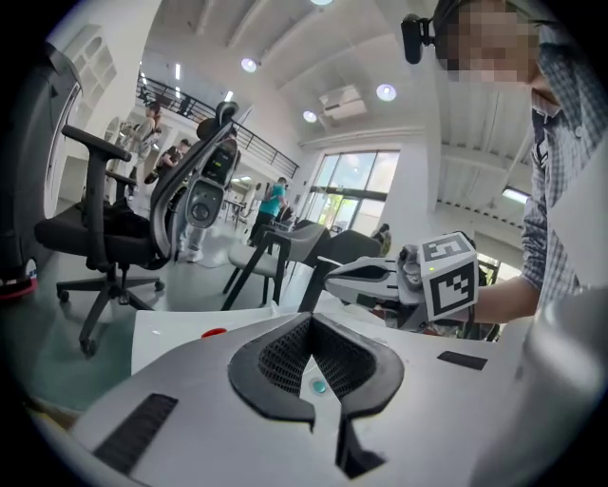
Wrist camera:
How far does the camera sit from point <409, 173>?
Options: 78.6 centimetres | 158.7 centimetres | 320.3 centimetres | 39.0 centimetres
320.3 centimetres
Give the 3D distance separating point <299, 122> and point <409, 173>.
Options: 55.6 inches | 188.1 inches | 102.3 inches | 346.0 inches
188.1 inches
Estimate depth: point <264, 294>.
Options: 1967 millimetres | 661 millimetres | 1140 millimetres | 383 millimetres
1140 millimetres
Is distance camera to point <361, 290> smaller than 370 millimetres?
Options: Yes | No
Yes
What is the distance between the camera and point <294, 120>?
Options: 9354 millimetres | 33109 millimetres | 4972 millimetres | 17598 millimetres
4972 millimetres
